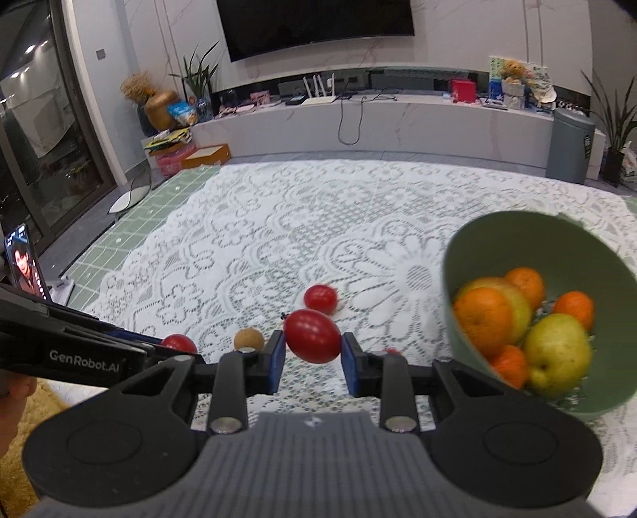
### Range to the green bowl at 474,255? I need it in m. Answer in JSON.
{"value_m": 0.238}

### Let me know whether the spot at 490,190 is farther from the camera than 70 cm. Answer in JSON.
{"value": false}

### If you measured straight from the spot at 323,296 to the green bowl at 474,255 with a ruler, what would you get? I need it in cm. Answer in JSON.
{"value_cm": 14.4}

